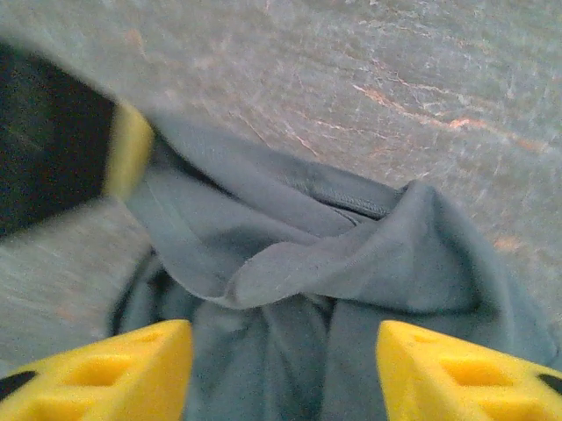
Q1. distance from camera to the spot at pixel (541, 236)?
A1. The range from the camera to the spot at pixel (541, 236) is 26.8 cm.

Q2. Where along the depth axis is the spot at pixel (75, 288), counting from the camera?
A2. The spot at pixel (75, 288) lies at roughly 24.3 cm from the camera.

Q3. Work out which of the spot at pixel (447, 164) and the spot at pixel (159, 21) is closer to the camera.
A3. From the camera's viewpoint, the closer of the spot at pixel (447, 164) and the spot at pixel (159, 21) is the spot at pixel (447, 164).

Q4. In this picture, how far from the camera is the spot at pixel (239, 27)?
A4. The depth of the spot at pixel (239, 27) is 33.9 cm.

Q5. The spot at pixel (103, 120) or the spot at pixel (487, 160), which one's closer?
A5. Comparing how far the spot at pixel (487, 160) and the spot at pixel (103, 120) are from the camera, the nearer is the spot at pixel (103, 120).

